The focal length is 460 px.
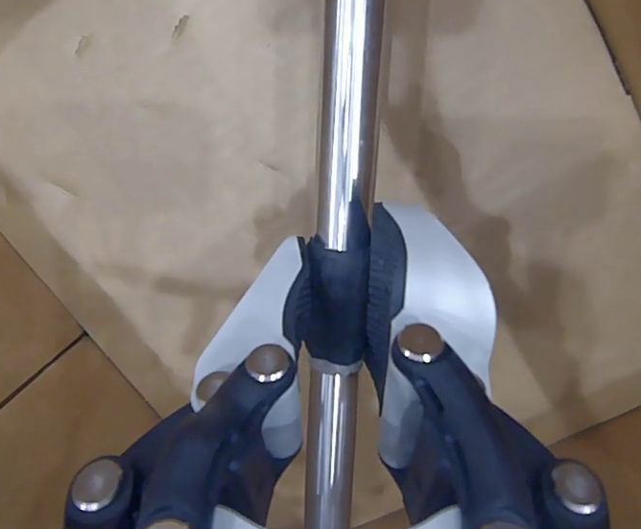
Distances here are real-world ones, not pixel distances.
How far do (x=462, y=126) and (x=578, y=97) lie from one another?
0.125ft

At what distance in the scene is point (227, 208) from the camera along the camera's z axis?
0.561 ft

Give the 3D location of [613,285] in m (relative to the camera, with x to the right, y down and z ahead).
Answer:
(0.105, 0.009, 0.160)

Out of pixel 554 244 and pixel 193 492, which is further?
pixel 554 244

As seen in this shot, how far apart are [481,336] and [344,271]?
39 mm

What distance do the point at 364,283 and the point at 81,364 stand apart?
5.12 inches

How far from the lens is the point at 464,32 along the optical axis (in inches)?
5.32

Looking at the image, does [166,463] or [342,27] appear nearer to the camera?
[166,463]

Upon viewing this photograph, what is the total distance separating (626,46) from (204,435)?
14.4cm

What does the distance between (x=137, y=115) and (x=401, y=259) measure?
114 millimetres

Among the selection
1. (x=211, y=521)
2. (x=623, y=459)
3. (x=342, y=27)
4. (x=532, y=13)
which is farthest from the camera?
(x=623, y=459)

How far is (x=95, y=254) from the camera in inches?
7.30

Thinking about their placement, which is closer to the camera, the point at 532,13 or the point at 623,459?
the point at 532,13

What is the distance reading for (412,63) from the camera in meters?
0.141

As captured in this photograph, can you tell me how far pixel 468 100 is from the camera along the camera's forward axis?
143mm

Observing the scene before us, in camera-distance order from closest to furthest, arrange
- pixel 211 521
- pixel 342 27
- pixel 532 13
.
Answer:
pixel 211 521, pixel 342 27, pixel 532 13

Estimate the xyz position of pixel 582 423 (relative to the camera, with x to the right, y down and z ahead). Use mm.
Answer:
(105, 65, 184)

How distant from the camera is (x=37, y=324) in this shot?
0.598 ft

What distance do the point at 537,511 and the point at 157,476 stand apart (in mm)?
55

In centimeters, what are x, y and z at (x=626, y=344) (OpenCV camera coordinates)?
(11.5, 3.2, 16.8)

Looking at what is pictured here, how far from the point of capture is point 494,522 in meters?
0.061

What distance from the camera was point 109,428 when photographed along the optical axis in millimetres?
189

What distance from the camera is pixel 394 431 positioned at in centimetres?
8.9
